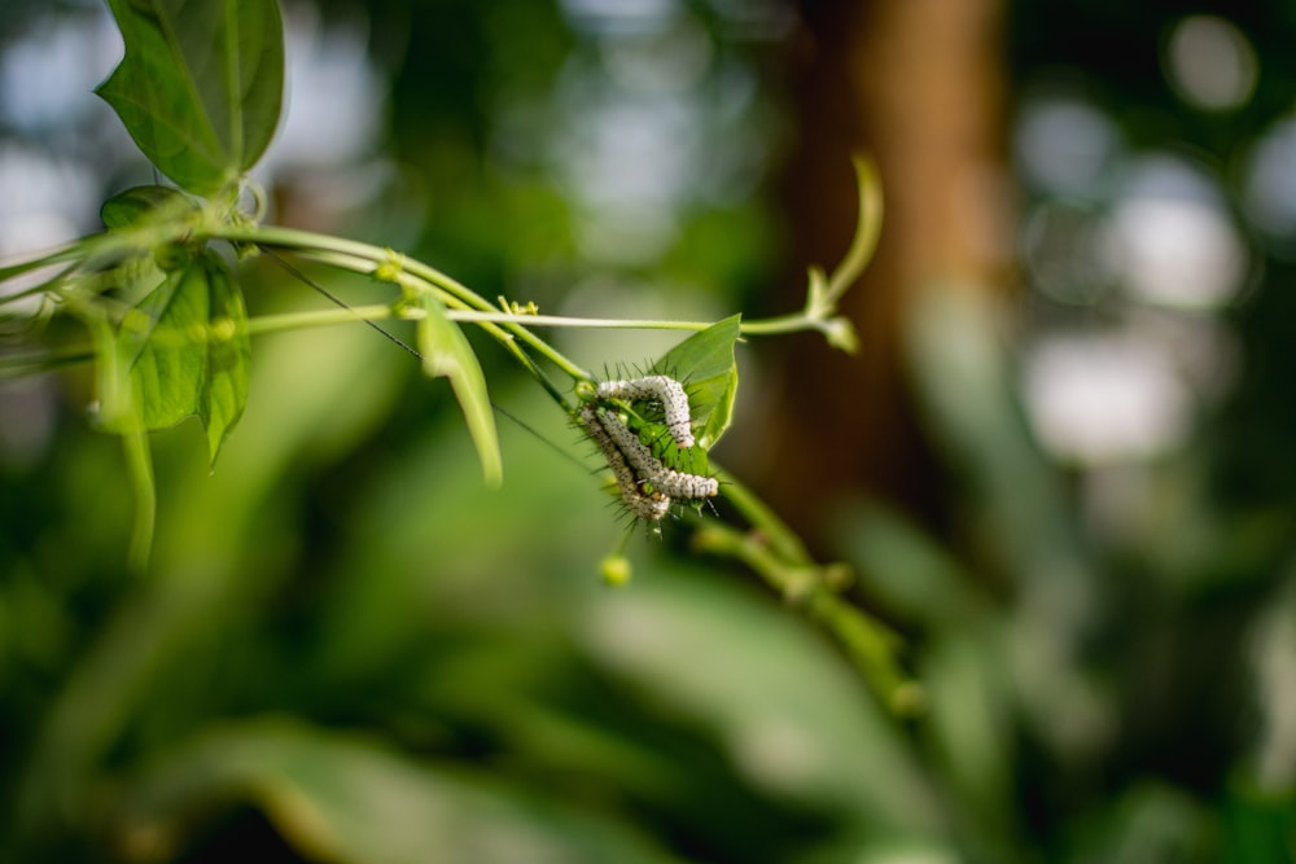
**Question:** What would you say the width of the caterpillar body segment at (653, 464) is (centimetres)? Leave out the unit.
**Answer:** 0.4

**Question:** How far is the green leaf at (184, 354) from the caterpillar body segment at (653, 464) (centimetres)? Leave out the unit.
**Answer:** 8.1

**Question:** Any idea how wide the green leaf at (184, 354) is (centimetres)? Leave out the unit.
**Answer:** 2.2

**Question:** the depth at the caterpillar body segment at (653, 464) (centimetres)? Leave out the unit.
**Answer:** 25.9

